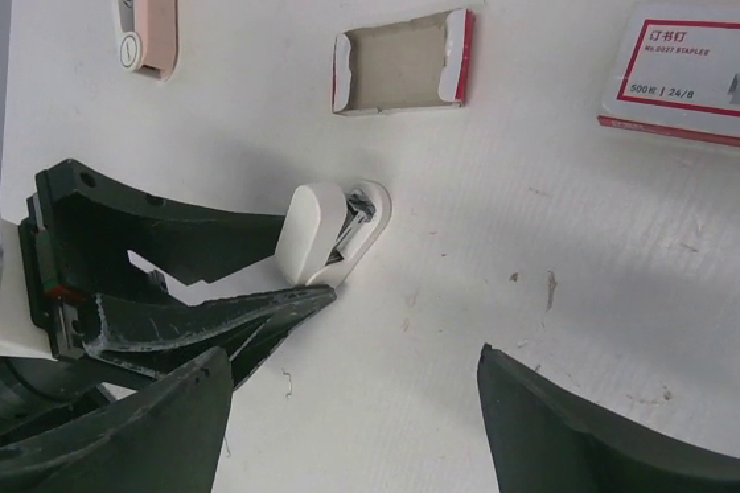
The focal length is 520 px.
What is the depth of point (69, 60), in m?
0.45
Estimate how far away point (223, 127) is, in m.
0.33
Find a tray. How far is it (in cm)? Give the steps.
Position in the image: (401, 64)
Edge pixels: (399, 21), (406, 109)
Apparent size = √((406 - 399)² + (109 - 21)²) = 88 px
Actual size ≈ 4.1 cm
Depth = focal length × actual size / apparent size = 520 × 4.1 / 88 = 24.2 cm
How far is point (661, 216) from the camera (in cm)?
18.4
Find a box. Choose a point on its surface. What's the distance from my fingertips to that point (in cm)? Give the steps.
Where the fingertips would meet: pixel (355, 359), depth ≈ 14.9 cm
Box: pixel (695, 90), depth ≈ 16.4 cm
Ahead = object depth - fingertip depth = 16.4 - 14.9 = 1.5 cm
Right of the fingertips ≈ 11.0 cm
Down from the fingertips ≈ -8.5 cm
Straight-line distance = √(ahead² + right² + down²) = √(1.5² + 11.0² + (-8.5)²) = 14.0 cm
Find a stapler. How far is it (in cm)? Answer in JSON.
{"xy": [148, 28], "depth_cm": 33.6}
